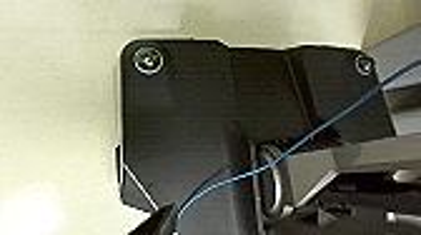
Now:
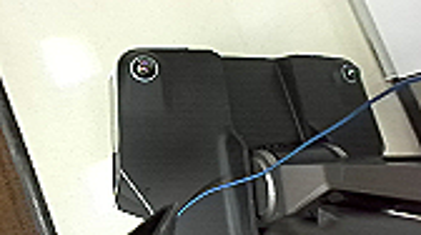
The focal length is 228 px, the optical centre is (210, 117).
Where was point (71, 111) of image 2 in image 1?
[66, 185]
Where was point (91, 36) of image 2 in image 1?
[46, 99]
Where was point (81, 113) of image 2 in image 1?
[77, 182]
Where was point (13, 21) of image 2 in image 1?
out of view
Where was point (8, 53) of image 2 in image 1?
out of view
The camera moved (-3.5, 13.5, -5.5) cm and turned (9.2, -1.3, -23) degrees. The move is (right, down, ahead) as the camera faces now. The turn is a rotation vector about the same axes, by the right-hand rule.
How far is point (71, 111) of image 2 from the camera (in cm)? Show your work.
Match in image 1: (66, 185)
Lens distortion: small
Without the rotation = (66, 185) rotated by (-9.2, 1.3, 23) degrees = (45, 161)
Parallax in y = 161 - 111 = 50 px
Pixels from centre = 161 - 117 = 44 px
Depth = (focal length * move down - pixels from centre * move ahead) / parallax = (228 * 13.5 - 44 * (-5.5)) / 50 = (3078 - (-242)) / 50 = 3320 / 50 = 66.4 cm
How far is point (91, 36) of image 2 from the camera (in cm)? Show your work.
Match in image 1: (46, 99)
Lens distortion: small
Without the rotation = (46, 99) rotated by (-9.2, 1.3, 23) degrees = (69, 75)
Parallax in y = 75 - 36 = 39 px
Pixels from centre = 75 - 117 = -42 px
Depth = (focal length * move down - pixels from centre * move ahead) / parallax = (228 * 13.5 - (-42) * (-5.5)) / 39 = (3078 - 231) / 39 = 2847 / 39 = 73.0 cm
